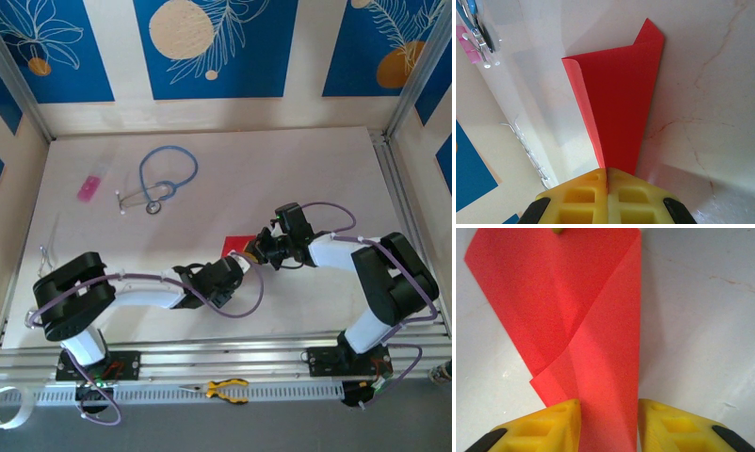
### Approach-axis distance from fingertips to the paper at 619,103, please. Roughly is fine. Reply in plain English.
Approximately 9 millimetres.

### Which way, and how far, should the hand shift sideways to be centered on the paper at 619,103? Roughly is fine. Reply in plain English.
Something like 6 millimetres right.

### Find how much the paper at 619,103 is above or below the end effector axis, per the wrist camera. Roughly is fine. Reply in plain English.
Shift 38 millimetres up to line up.

